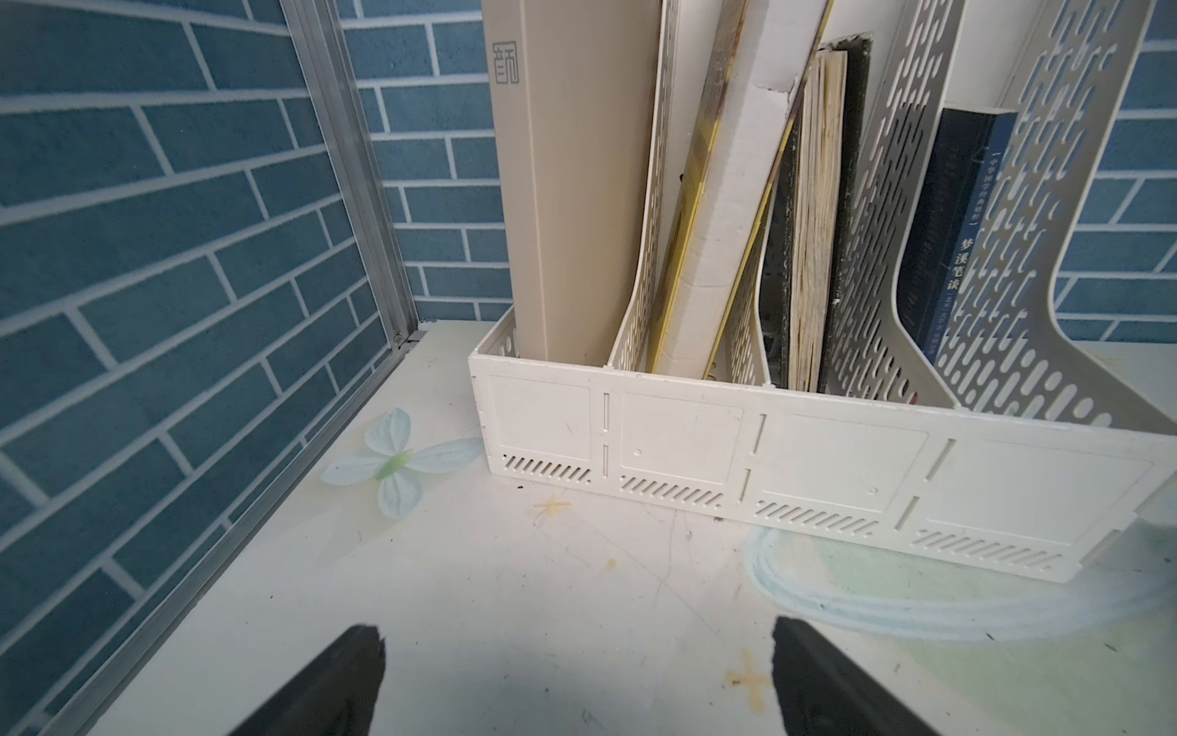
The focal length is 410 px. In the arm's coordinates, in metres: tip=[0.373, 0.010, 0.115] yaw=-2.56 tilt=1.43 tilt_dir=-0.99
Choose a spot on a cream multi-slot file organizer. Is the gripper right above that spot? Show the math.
Cream multi-slot file organizer: pixel (700, 439)
Going straight down, the gripper lands: below the image
Gap right in the image ~ 0.068 m
Gap up in the image ~ 0.123 m
Image right, in the arm's axes = (cos(yaw), sin(yaw)) = (cos(-2.56), sin(-2.56)) = (-0.836, -0.549)
Image up, in the arm's axes = (-sin(yaw), cos(yaw)) = (0.549, -0.836)
Move = gap right * image right + gap up * image up = 0.068 * (-0.836, -0.549) + 0.123 * (0.549, -0.836) = (0.011, -0.140) m
Goal = tip + move = (0.373, 0.010) + (0.011, -0.140) = (0.384, -0.130) m
Length of the move = sqrt(0.011**2 + (-0.140)**2) = 0.140 m
Lined up (within 0.02 m)? 0.140 >= 0.02, so no
